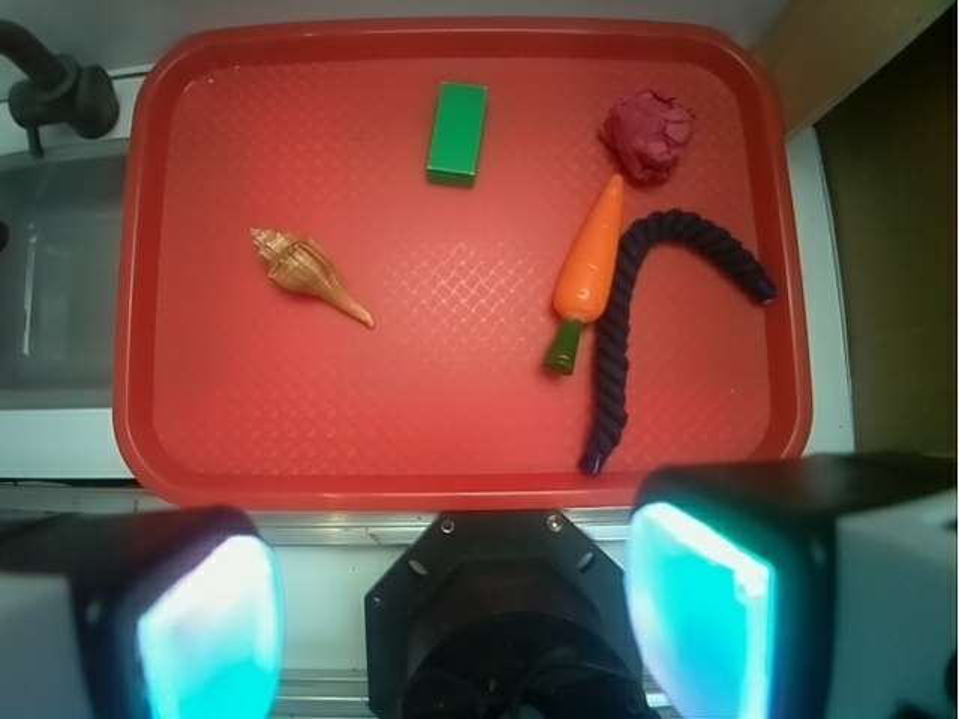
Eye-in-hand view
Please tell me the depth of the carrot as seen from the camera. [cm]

The camera is 28.1 centimeters from the carrot.

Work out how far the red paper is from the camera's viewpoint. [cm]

About 27.4 centimeters.

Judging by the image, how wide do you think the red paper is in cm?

About 4.9 centimeters across.

